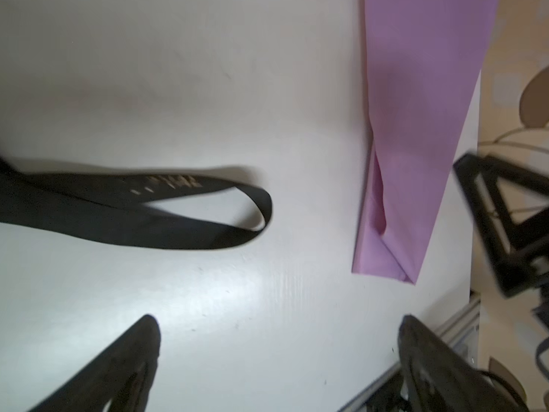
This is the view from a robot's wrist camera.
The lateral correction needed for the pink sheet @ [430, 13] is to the right.
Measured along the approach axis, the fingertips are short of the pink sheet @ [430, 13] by 328 mm.
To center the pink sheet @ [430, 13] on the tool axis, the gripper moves 204 mm to the right and 135 mm up.
